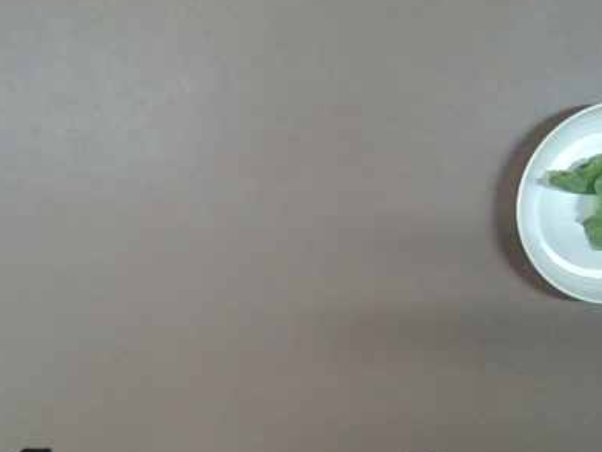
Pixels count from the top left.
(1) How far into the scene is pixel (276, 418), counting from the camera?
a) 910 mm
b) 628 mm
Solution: b) 628 mm
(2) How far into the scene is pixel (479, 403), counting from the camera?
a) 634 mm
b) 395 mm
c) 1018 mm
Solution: a) 634 mm
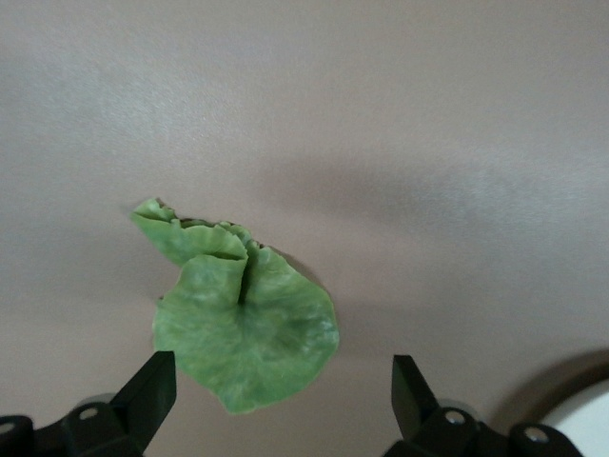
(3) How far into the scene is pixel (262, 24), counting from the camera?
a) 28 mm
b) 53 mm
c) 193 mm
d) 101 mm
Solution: c) 193 mm
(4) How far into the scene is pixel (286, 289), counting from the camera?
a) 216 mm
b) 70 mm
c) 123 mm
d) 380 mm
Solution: a) 216 mm
